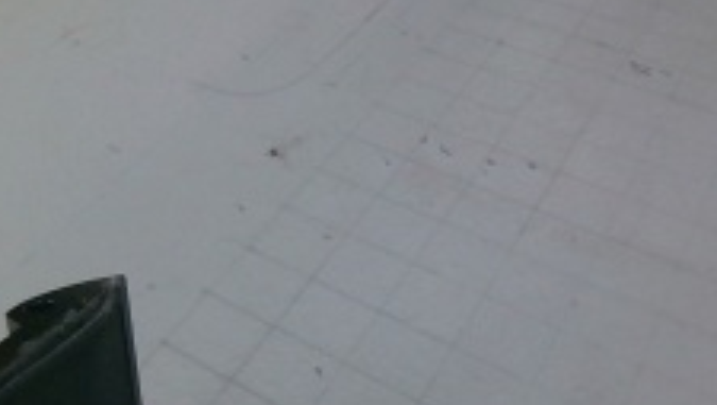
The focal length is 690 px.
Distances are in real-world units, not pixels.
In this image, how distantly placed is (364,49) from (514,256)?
11.9cm

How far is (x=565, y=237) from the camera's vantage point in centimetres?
21.5

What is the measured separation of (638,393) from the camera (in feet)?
0.579

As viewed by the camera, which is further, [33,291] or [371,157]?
[371,157]

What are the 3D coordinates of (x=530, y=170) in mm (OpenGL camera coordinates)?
(59, 11, -236)

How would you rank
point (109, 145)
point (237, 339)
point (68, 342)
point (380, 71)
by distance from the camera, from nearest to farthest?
1. point (68, 342)
2. point (237, 339)
3. point (109, 145)
4. point (380, 71)

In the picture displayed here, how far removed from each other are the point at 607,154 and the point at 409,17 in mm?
109

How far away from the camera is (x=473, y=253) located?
212 mm

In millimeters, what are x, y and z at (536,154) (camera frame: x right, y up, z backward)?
(63, 16, -241)

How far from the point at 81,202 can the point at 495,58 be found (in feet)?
0.538

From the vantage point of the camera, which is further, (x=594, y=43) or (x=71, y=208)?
(x=594, y=43)

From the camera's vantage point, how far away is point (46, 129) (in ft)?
0.858

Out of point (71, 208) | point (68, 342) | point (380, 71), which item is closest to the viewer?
point (68, 342)

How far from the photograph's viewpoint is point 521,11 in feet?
0.997

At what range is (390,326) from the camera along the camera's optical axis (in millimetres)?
195

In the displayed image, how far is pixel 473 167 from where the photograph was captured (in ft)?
0.782

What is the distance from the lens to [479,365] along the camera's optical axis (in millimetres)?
185

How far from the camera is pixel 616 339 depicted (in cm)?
18.8

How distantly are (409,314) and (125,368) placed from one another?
0.115 meters

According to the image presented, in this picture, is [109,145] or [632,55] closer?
[109,145]

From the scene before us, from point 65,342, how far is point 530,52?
0.788ft

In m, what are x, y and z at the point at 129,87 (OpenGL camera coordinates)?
(-0.088, 0.043, -0.277)

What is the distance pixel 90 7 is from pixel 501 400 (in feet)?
0.814
